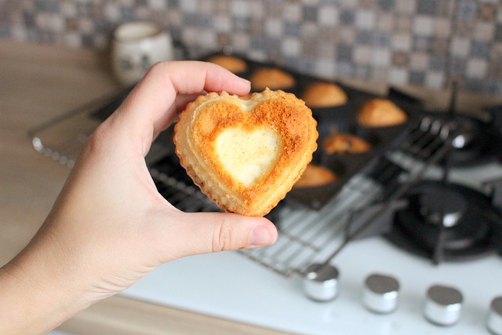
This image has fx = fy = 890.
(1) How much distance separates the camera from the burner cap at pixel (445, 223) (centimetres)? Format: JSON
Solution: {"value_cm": 76.1}
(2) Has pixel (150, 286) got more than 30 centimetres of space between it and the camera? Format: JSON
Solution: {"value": true}
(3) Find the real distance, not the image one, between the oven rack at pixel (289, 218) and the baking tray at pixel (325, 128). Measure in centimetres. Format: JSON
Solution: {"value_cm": 9.5}
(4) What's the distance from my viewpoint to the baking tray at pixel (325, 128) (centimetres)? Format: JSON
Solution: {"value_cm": 84.6}
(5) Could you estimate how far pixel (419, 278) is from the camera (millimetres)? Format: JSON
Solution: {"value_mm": 754}
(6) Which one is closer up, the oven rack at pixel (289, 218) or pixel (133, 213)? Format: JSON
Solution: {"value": "pixel (133, 213)"}
